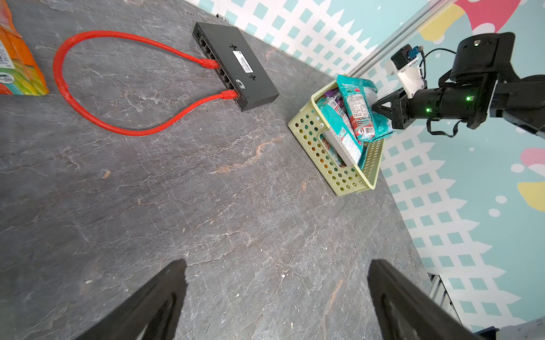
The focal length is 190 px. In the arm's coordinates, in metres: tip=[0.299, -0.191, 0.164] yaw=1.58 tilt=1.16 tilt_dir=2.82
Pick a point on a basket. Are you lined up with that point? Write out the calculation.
Basket: at (347, 180)
Spot straight below the gripper: (187, 286)
Offset right in the picture: about 0.261 m
Offset up in the picture: about 0.182 m
Picture right, in the arm's axes = (cos(yaw), sin(yaw)) = (cos(1.58), sin(1.58)) = (-0.009, 1.000)
Picture up, in the arm's axes = (-sin(yaw), cos(yaw)) = (-1.000, -0.009)
Move = offset right * picture right + offset up * picture up = 0.261 * (-0.009, 1.000) + 0.182 * (-1.000, -0.009) = (-0.184, 0.259) m
New position = tip + move = (0.299, -0.191) + (-0.184, 0.259) = (0.115, 0.068) m
Length of the move = sqrt((-0.184)^2 + 0.259^2) = 0.318 m
Lined up (within 0.02 m)? 0.318 >= 0.02, so no
